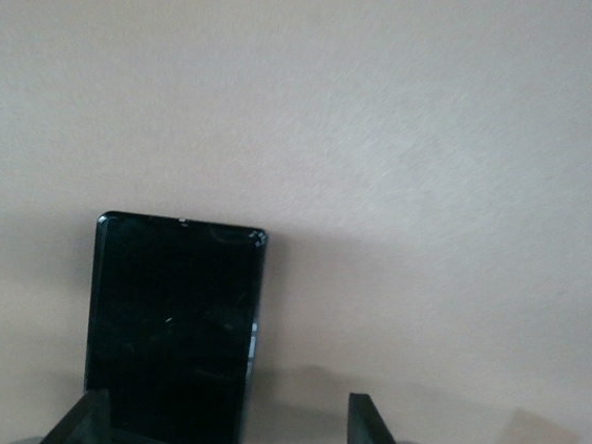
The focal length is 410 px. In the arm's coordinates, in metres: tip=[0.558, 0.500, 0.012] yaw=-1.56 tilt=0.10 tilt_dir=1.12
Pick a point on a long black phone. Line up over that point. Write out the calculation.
Long black phone: at (174, 347)
Where the gripper would land: (232, 401)
Gap right in the image ~ -0.023 m
Gap up in the image ~ 0.022 m
Image right, in the arm's axes = (cos(yaw), sin(yaw)) = (cos(-1.56), sin(-1.56)) = (0.011, -1.000)
Image up, in the arm's axes = (-sin(yaw), cos(yaw)) = (1.000, 0.011)
Move = gap right * image right + gap up * image up = -0.023 * (0.011, -1.000) + 0.022 * (1.000, 0.011) = (0.022, 0.023) m
Target = tip + move = (0.558, 0.500) + (0.022, 0.023) = (0.580, 0.523) m
Distance to move = sqrt(0.022**2 + 0.023**2) = 0.032 m
Already lined up (within 0.02 m)? 0.032 >= 0.02, so no
